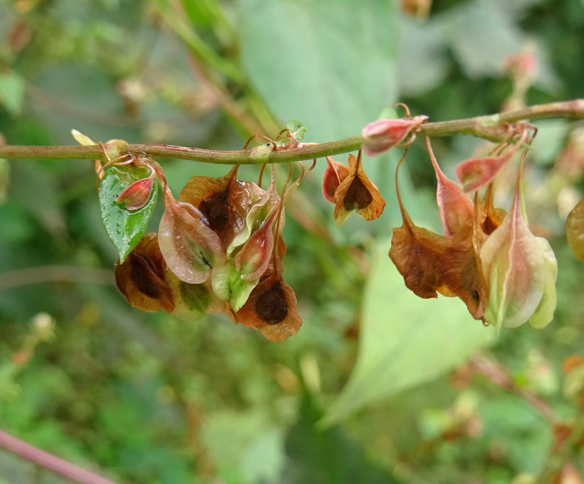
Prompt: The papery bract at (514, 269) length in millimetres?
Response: 11 millimetres

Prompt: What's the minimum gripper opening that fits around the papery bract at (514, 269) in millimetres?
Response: 4 millimetres

